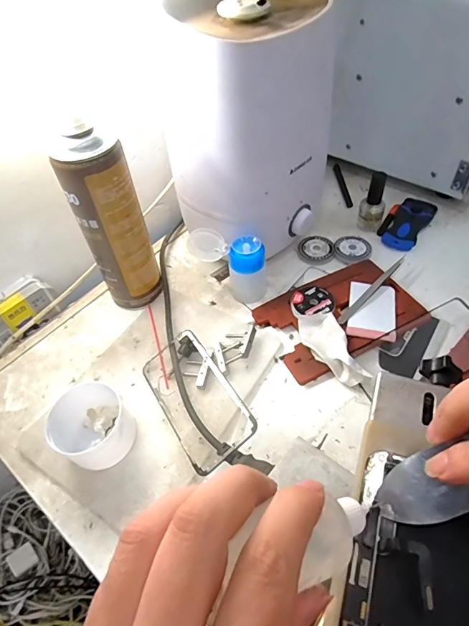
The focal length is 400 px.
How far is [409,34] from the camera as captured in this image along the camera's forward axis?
466mm

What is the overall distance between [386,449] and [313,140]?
0.344 meters

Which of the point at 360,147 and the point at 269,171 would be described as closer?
the point at 269,171

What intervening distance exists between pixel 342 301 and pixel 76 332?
313 millimetres

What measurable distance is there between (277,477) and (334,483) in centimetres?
3.9

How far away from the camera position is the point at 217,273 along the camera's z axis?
0.525 metres

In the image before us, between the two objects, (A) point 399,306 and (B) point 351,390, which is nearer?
(B) point 351,390

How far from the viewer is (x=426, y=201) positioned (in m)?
0.573

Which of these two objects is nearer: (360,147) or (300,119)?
(300,119)

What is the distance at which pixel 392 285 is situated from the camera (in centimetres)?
47.6

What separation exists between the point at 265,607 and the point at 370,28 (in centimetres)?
58.3

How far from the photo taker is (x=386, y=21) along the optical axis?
0.471 meters

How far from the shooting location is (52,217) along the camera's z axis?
45.5cm

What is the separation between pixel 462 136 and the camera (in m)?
0.490

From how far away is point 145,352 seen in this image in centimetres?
44.4

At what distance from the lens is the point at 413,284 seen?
1.611 feet

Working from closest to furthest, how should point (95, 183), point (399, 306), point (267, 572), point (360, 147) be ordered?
point (267, 572), point (95, 183), point (399, 306), point (360, 147)

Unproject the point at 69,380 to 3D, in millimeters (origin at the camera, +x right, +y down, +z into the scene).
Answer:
(-178, 73, 436)

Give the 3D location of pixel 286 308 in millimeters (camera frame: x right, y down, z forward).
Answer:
(59, -5, 462)

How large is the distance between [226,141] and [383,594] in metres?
0.362

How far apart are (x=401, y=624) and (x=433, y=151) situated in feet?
1.743

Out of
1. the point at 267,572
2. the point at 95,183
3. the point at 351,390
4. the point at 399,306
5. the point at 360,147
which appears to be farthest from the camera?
the point at 360,147

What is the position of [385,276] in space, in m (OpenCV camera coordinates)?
(0.180, -0.043, 0.482)
